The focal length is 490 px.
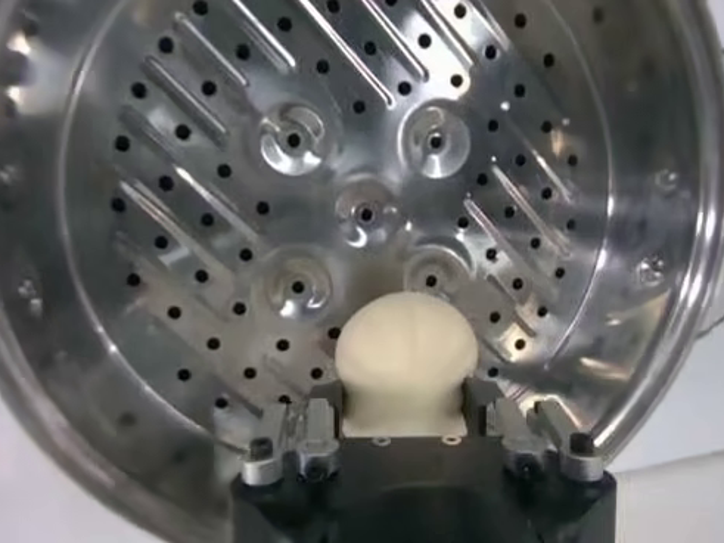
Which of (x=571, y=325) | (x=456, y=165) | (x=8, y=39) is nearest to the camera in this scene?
(x=8, y=39)

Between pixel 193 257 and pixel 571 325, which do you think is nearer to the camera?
pixel 193 257

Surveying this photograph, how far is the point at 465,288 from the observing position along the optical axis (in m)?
0.269

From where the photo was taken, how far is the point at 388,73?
239mm

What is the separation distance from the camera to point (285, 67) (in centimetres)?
23.0

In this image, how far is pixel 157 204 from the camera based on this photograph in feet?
0.772

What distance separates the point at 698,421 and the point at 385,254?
46.4 centimetres

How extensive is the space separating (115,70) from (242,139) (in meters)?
0.060

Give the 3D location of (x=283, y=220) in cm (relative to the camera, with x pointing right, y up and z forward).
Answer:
(-3.9, 2.5, 24.6)

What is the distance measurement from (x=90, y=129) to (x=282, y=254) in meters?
0.101

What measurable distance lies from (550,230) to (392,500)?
0.633ft

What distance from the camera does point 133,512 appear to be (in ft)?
0.604

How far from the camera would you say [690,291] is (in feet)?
0.704

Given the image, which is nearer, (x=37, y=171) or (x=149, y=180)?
(x=37, y=171)

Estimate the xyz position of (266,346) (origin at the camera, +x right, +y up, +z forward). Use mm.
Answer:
(-50, -39, 259)

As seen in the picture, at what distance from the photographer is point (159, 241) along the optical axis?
9.42 inches

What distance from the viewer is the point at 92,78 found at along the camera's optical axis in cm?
21.6

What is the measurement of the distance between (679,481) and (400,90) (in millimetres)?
500

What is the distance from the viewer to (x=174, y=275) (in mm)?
244

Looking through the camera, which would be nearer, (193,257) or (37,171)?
(37,171)

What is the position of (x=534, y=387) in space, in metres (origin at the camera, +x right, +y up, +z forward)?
(0.102, -0.068, 0.281)

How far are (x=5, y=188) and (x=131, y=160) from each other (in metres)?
0.058

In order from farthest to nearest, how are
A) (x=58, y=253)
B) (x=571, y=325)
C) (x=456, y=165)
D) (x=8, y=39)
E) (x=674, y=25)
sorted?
(x=571, y=325) > (x=456, y=165) > (x=58, y=253) > (x=674, y=25) > (x=8, y=39)
